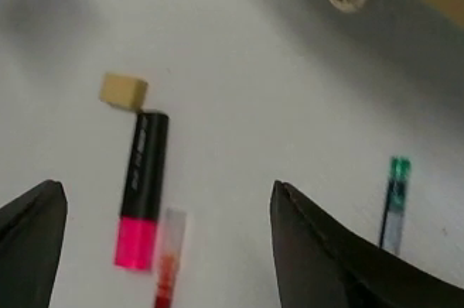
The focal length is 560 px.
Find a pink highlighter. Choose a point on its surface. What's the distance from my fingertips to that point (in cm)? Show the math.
Where the fingertips would meet: pixel (168, 194), depth ≈ 14.9 cm
Pink highlighter: pixel (139, 216), depth ≈ 35.9 cm
Ahead = object depth - fingertip depth = 35.9 - 14.9 = 21.0 cm
Right of the fingertips ≈ -2.7 cm
Down from the fingertips ≈ 3.8 cm
Straight-line distance = √(ahead² + right² + down²) = √(21.0² + (-2.7)² + 3.8²) = 21.5 cm
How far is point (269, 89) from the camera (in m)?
0.334
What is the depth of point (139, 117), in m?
0.377
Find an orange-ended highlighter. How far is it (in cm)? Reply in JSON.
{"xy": [173, 226], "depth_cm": 35.9}
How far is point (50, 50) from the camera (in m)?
0.461
